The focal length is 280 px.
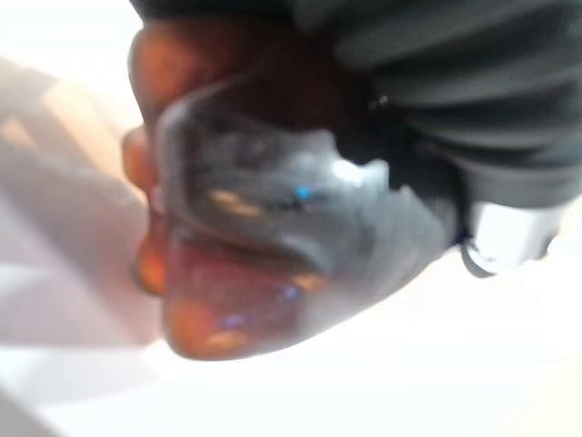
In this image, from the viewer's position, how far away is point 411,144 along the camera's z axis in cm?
7.3

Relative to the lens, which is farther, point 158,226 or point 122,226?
point 122,226

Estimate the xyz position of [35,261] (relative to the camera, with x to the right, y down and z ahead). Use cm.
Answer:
(-12.1, 1.2, 13.2)

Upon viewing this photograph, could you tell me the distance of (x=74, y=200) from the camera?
0.466ft

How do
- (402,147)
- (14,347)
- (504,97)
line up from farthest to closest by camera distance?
1. (14,347)
2. (402,147)
3. (504,97)

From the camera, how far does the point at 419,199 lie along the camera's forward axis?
0.076 metres

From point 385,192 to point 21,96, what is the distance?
17.4cm

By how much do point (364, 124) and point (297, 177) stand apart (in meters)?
0.022

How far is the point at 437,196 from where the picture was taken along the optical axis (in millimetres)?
78

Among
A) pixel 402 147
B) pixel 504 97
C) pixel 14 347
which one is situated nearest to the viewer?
pixel 504 97

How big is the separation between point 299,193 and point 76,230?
13.2 centimetres

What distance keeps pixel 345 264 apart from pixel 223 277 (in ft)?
0.103

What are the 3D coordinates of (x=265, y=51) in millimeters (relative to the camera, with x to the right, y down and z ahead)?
(-6, -36, 56)

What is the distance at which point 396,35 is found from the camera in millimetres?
53

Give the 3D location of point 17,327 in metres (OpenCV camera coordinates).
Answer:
(-0.125, 0.041, 0.127)

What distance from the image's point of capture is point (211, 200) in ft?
0.181

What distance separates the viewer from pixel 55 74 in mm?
142

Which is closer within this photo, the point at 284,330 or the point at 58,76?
the point at 284,330

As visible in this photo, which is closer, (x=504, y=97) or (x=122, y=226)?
(x=504, y=97)

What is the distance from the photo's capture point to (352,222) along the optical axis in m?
0.075

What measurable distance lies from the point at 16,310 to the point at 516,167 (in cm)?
19.2

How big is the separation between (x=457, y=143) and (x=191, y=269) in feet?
0.220

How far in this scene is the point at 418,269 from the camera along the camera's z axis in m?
0.083
